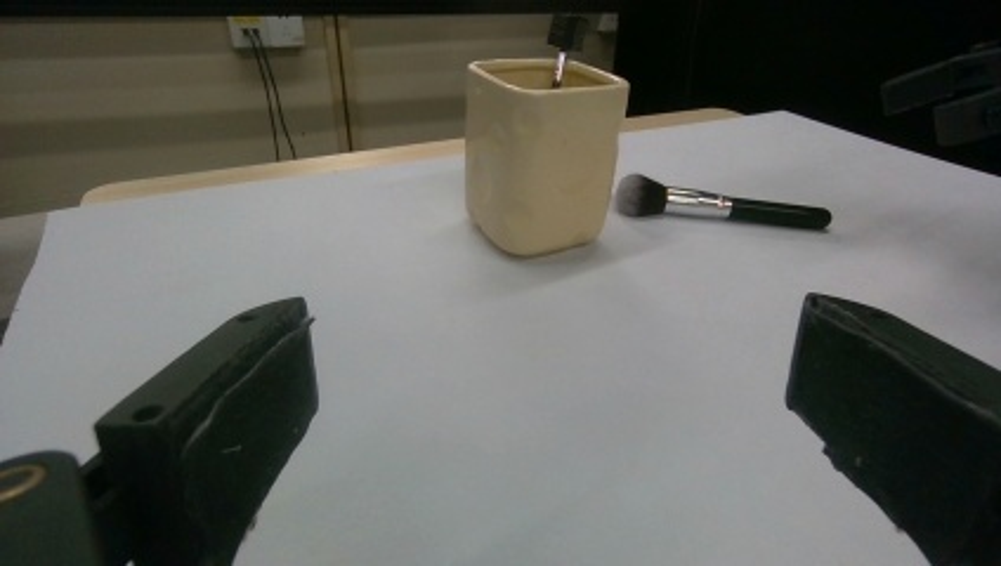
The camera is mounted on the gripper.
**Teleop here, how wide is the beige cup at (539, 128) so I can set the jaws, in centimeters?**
I'd put it at 9.5 cm.

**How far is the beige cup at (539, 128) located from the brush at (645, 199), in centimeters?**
The distance is about 14.3 cm.

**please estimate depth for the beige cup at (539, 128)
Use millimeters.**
284 mm from the camera.

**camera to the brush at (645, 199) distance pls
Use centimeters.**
About 39.3 cm from the camera.

